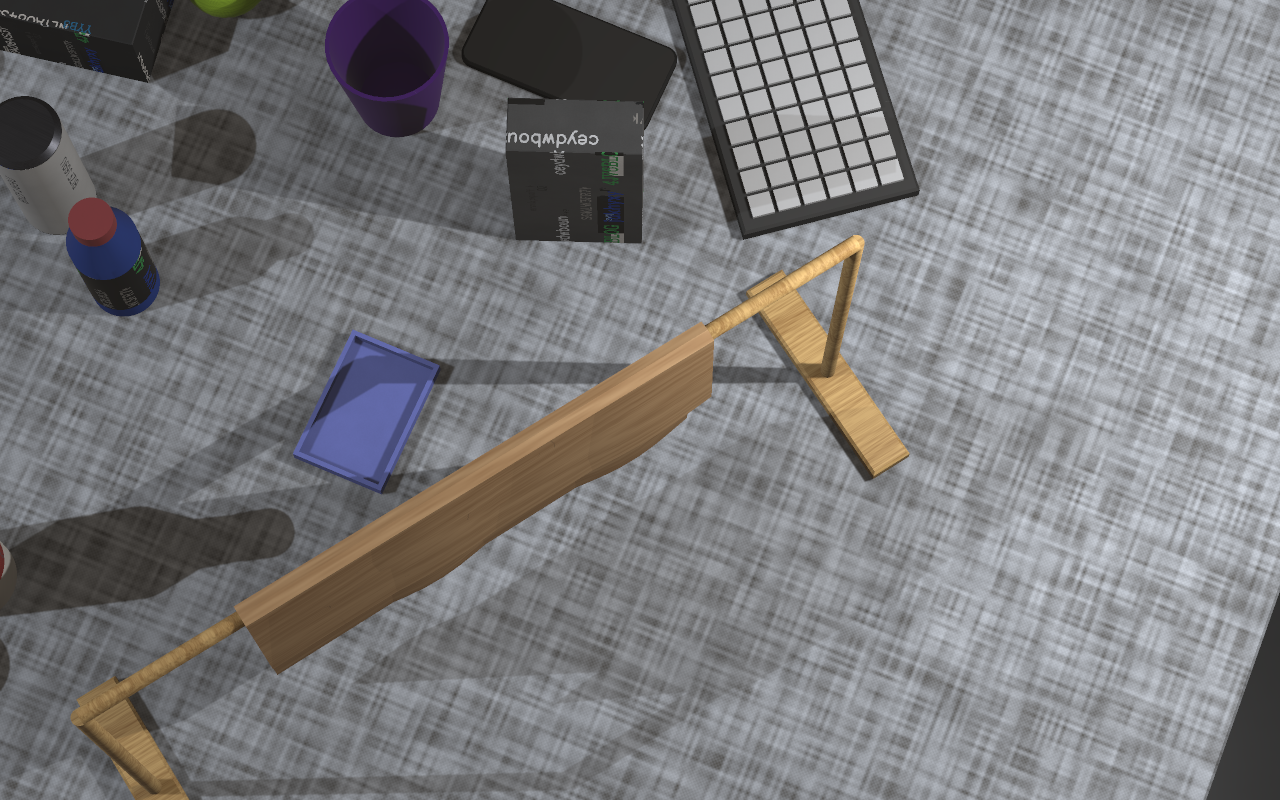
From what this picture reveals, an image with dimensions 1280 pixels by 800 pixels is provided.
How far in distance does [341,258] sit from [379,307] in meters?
0.046

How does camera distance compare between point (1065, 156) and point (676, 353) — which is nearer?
point (676, 353)

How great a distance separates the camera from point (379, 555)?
164.0cm

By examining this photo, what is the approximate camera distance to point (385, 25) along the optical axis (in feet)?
6.435

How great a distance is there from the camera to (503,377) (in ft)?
6.373

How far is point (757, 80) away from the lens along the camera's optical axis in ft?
6.526

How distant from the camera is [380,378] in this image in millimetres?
1939

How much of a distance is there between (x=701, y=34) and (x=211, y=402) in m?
0.438

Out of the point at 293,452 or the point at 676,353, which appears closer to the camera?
the point at 676,353

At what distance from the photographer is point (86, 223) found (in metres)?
1.835

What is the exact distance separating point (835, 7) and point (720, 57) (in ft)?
0.303

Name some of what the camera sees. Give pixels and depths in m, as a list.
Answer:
- bottle [111,258]: 1.859 m
- cup [389,61]: 2.004 m

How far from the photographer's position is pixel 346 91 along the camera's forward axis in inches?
75.42

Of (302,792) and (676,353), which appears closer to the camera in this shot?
(676,353)

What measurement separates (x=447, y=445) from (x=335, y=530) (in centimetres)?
9.7

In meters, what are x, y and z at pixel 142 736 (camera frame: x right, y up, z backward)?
(-0.333, -0.225, -1.857)

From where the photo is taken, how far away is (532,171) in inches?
72.54

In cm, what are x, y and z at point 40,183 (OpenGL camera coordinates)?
(-40.5, 14.6, -187.5)
